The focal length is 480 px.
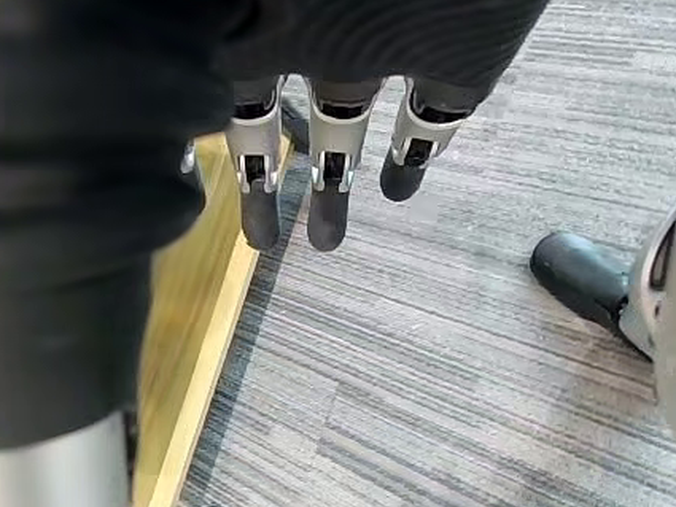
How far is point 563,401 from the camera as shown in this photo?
538 mm

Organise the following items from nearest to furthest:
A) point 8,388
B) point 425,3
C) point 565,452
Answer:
1. point 8,388
2. point 425,3
3. point 565,452

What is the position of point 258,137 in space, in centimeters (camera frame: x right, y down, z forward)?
(-2.2, -3.1, 12.8)

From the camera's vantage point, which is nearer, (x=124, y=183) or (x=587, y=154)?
(x=124, y=183)

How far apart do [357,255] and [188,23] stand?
0.596m

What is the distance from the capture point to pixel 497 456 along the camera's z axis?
55.4 cm

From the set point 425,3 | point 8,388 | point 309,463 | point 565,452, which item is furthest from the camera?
point 309,463

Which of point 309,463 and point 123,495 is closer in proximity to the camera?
point 123,495

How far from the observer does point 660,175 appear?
1.746 feet

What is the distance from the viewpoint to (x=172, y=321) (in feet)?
1.846

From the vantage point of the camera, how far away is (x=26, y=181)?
0.042m

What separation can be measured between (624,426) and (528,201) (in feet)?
0.838

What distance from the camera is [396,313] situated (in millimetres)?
614

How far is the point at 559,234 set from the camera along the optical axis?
0.556 meters

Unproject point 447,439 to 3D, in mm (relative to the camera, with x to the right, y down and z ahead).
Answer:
(126, 217, 574)

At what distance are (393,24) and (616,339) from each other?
1.801 ft

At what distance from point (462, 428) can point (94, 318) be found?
0.580 meters

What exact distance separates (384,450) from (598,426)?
0.769ft

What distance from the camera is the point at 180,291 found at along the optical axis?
56.0cm

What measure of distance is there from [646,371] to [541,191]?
21.4 cm

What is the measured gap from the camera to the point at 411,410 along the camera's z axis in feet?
1.945

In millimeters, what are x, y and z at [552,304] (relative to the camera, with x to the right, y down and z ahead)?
(234, 56, 555)

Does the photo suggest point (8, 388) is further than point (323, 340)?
No
